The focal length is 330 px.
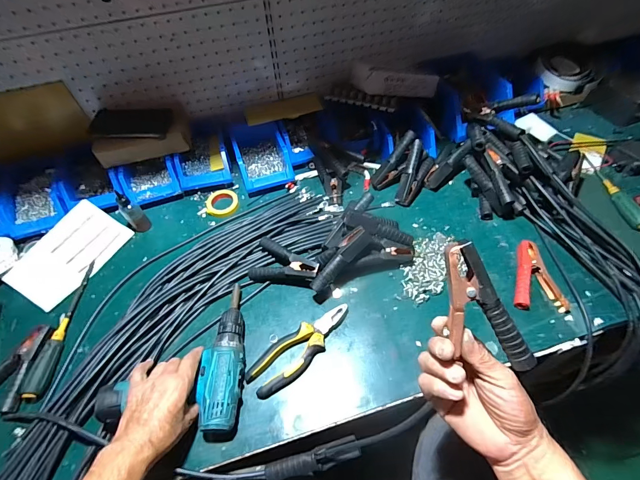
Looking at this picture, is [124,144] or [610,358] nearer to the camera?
[610,358]

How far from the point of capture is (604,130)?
864mm

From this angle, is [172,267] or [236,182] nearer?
[172,267]

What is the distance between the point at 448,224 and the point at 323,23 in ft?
1.72

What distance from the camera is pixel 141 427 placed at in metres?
0.41

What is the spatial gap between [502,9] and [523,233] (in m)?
0.61

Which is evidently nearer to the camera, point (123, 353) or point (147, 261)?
point (123, 353)

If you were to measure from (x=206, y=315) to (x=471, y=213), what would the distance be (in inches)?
22.80

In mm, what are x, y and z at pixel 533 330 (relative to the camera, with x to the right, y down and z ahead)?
(358, 152, 559)

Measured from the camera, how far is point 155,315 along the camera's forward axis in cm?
60.6

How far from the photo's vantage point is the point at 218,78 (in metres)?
0.77

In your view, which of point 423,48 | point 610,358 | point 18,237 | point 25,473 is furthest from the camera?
point 423,48

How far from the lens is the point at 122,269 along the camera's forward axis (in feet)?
2.21

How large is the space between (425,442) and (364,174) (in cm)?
55.1

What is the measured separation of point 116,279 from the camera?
2.180ft

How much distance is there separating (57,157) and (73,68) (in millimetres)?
229

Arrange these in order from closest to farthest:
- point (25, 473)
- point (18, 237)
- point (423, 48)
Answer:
point (25, 473), point (18, 237), point (423, 48)

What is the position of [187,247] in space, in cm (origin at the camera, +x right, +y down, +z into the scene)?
(-27.8, 1.7, 70.0)

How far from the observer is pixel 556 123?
904mm

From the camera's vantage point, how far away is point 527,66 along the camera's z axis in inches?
35.45

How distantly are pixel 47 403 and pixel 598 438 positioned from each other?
4.864 feet

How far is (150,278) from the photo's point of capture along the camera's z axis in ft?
2.15

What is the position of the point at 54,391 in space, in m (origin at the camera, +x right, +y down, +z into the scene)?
(-0.420, 0.241, 0.530)
